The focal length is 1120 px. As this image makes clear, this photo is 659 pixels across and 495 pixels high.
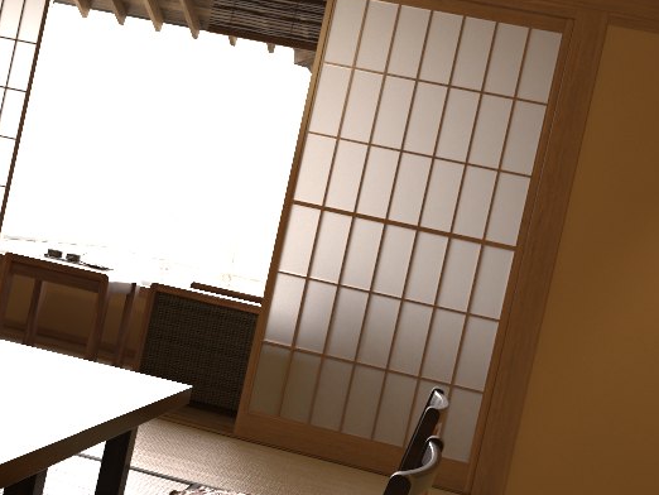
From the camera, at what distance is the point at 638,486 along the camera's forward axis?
14.5 feet

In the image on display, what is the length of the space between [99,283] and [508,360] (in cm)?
200

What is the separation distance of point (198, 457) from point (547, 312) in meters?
1.49

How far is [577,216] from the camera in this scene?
14.6 ft

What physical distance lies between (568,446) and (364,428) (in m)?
3.35

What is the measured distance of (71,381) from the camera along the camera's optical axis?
291cm

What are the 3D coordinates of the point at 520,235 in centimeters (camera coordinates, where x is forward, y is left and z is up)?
(450, -76, 5)

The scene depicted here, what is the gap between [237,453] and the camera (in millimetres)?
4265

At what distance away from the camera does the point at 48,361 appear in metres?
3.16

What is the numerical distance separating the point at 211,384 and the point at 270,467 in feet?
2.98

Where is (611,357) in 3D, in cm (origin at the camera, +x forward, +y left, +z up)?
(443, -110, -43)

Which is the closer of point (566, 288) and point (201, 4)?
point (566, 288)

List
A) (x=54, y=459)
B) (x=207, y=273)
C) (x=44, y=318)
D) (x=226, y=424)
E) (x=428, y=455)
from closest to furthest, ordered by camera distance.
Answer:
(x=428, y=455) → (x=54, y=459) → (x=226, y=424) → (x=44, y=318) → (x=207, y=273)

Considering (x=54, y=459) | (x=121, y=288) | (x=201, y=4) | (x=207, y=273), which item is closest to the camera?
(x=54, y=459)

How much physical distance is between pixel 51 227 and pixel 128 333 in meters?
7.41

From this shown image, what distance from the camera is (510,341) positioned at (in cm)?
447

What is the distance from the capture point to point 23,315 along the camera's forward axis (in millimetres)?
6472

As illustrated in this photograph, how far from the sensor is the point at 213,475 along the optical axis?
3807 mm

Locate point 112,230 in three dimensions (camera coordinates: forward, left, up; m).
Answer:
(12.71, 2.48, 0.19)

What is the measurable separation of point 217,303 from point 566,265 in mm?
1533

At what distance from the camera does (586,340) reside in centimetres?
445

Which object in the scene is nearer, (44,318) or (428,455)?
(428,455)
